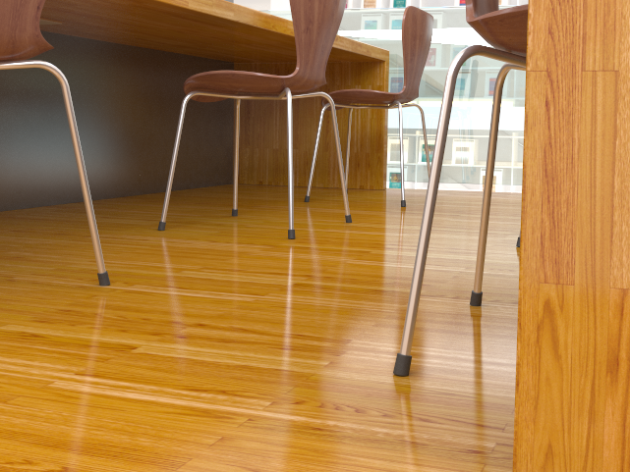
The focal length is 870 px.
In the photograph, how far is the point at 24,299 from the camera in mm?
1342

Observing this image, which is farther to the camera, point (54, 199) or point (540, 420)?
point (54, 199)

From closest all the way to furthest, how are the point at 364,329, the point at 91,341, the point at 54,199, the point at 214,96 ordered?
the point at 91,341
the point at 364,329
the point at 214,96
the point at 54,199

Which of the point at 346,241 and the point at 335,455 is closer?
the point at 335,455

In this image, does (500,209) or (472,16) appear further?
(500,209)

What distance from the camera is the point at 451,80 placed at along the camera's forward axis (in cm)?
95

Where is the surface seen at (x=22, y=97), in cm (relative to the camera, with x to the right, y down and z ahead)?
(-90, -43, 269)

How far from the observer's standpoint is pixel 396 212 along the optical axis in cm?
279

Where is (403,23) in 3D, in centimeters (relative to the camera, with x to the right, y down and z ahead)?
(30, -73, 293)

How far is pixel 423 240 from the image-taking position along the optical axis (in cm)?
95

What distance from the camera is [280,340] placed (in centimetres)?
111

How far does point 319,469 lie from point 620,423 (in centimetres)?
23

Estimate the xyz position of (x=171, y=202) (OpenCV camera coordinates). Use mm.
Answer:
(-495, -116, 3024)

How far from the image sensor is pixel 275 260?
5.77 ft

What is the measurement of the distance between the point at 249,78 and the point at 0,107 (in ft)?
2.98

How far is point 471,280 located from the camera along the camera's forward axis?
5.12 ft

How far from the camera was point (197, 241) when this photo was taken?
2.02m

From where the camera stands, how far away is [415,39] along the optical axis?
3.03m

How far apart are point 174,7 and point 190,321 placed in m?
1.16

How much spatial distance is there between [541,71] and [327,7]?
170 cm

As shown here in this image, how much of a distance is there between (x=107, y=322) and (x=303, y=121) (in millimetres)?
2755

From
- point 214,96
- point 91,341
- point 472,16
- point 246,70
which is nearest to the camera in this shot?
point 472,16

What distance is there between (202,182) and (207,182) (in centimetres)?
4
